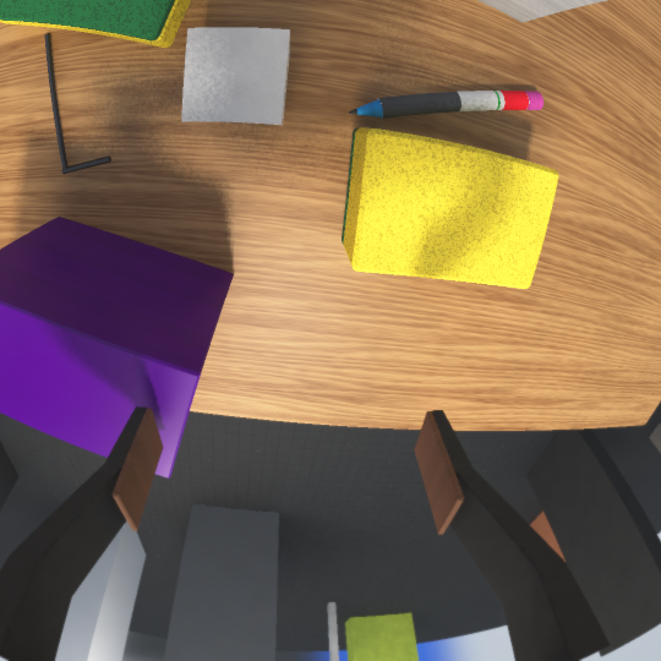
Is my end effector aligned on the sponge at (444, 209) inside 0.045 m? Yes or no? No.
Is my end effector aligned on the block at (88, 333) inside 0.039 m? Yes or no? No.
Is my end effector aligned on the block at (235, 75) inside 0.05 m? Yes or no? No.
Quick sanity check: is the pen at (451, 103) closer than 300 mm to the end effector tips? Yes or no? Yes.
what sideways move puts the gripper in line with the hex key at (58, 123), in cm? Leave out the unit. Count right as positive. -11.6
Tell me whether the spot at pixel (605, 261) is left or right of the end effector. right
